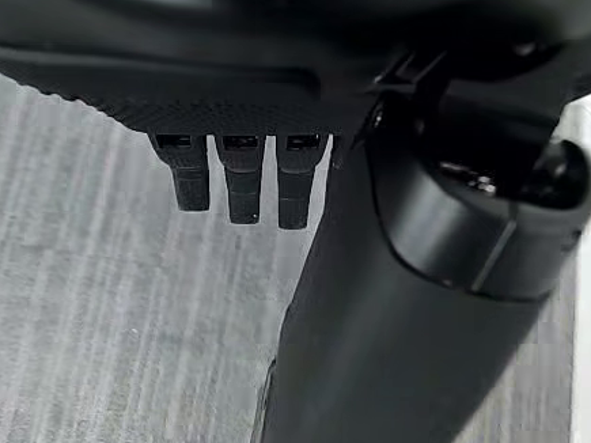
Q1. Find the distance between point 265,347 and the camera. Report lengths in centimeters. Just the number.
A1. 57.6

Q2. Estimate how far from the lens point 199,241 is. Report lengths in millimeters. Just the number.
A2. 582

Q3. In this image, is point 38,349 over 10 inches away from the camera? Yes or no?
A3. Yes.

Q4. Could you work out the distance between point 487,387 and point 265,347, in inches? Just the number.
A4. 20.8

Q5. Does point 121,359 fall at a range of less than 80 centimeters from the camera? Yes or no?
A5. Yes.

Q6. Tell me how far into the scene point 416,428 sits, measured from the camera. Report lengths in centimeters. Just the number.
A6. 8.0

